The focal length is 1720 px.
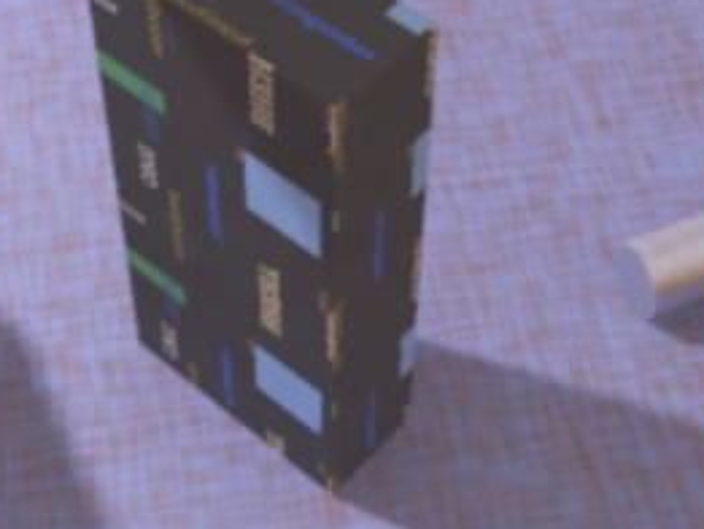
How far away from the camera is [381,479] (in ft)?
1.819

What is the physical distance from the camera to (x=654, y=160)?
635mm

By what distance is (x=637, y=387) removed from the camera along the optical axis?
0.577 metres

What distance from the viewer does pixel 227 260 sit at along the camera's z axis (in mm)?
494

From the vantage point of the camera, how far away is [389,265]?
0.481 meters

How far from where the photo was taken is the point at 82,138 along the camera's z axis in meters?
0.638

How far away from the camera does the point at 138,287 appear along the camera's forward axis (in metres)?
0.552

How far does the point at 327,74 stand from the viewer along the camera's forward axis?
1.341 ft

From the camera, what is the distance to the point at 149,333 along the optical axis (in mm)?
570
